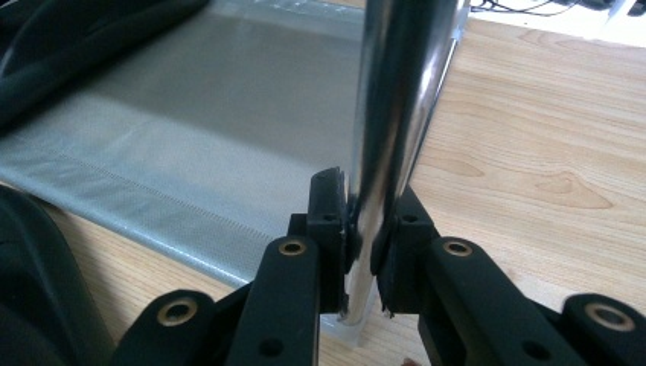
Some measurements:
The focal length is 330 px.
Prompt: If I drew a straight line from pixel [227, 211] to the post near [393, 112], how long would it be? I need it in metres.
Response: Approximately 0.143 metres.

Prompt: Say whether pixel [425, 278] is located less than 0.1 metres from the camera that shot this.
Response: Yep.

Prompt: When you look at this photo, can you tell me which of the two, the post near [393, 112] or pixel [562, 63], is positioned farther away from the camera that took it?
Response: Pixel [562, 63].

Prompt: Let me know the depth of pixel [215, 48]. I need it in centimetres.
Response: Approximately 27.8 centimetres.

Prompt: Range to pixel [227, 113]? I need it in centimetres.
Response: Approximately 22.6 centimetres.

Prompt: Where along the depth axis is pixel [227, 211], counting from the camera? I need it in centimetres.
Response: Approximately 17.7 centimetres.

